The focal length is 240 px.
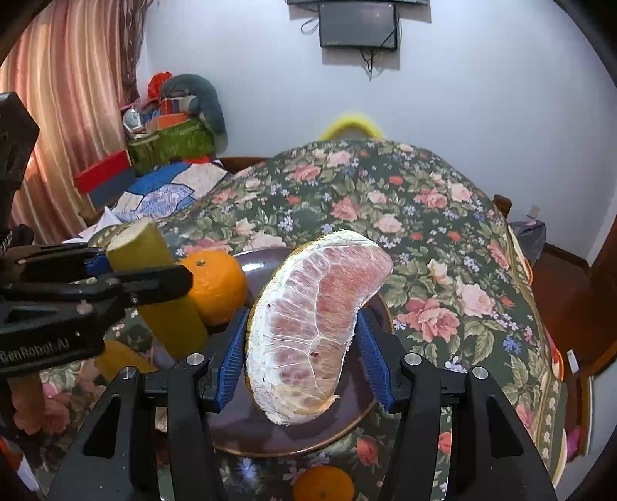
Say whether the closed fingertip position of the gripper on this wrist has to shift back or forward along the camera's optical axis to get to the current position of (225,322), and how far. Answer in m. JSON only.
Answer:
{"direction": "forward", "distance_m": 0.053}

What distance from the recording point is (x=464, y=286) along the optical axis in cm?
22.5

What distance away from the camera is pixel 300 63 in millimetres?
1016

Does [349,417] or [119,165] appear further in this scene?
[119,165]

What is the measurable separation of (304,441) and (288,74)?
4.940 ft

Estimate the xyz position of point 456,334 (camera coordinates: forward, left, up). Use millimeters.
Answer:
(168, -136, -69)

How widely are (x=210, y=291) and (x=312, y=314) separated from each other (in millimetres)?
94

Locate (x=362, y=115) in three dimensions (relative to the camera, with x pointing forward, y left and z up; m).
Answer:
(1.114, -0.332, 0.765)

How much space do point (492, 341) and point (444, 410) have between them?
8.5 cm

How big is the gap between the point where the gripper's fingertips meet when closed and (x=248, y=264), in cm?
12.5

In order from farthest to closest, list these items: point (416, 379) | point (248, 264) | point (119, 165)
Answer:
point (119, 165)
point (248, 264)
point (416, 379)

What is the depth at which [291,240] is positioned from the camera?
1.039ft

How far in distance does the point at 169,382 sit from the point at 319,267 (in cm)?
8.4

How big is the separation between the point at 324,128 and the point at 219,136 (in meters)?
0.775

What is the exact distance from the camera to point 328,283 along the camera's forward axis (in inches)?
4.51

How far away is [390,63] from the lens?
2.822ft

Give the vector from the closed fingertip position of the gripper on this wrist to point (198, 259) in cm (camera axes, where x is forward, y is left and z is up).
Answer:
(5.4, 8.5, 3.3)

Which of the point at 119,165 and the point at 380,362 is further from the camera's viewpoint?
the point at 119,165

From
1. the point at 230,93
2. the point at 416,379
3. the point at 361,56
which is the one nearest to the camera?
the point at 416,379

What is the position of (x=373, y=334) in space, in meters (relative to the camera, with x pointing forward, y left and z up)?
(0.092, -0.030, -0.033)

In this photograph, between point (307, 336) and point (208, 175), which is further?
point (208, 175)

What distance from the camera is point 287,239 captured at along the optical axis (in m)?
0.317

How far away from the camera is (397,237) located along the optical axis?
30.8 centimetres

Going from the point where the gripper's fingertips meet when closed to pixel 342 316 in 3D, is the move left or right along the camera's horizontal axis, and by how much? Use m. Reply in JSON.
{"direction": "right", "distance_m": 0.018}

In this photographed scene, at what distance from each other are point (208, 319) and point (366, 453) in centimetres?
15.0

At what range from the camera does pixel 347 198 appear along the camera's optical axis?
1.255ft

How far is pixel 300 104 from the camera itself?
3.885ft
